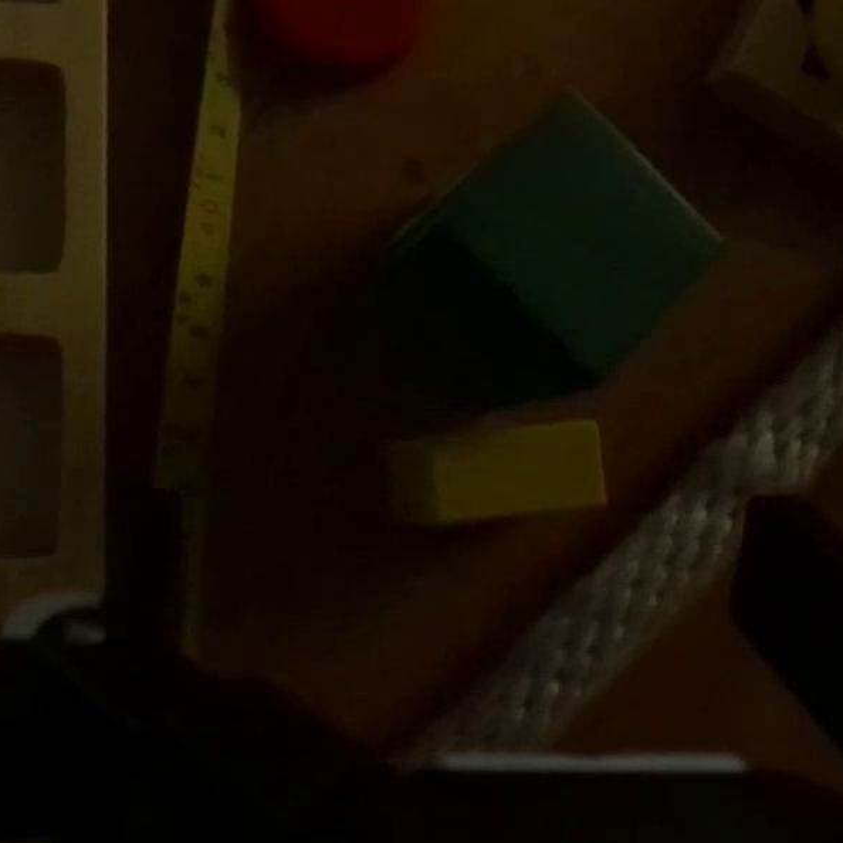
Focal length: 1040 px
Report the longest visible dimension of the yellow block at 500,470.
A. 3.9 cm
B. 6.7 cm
A
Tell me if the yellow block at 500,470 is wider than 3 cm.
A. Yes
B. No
B
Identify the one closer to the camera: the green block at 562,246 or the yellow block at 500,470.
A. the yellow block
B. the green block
B
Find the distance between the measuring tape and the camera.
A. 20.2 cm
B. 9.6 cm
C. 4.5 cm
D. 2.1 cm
A
